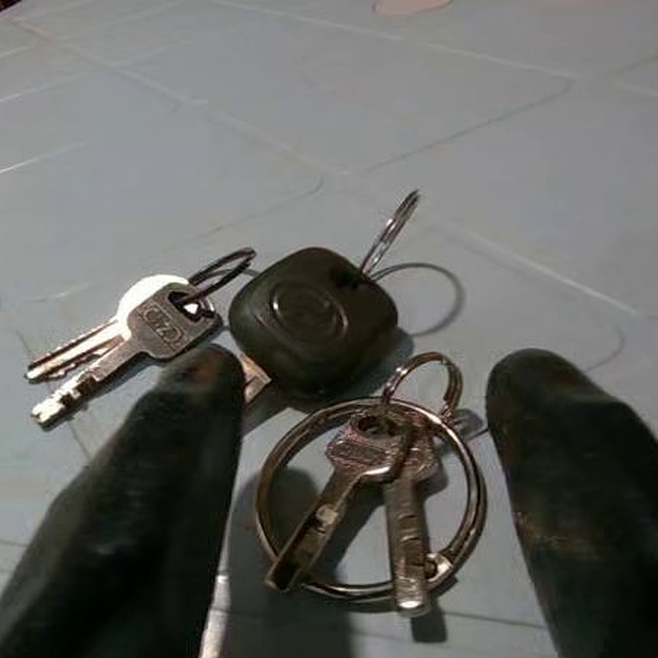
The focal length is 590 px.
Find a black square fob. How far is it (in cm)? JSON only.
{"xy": [312, 316], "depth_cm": 12.6}
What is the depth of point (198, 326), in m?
0.14
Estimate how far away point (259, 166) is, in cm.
21.6
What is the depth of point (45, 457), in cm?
13.0
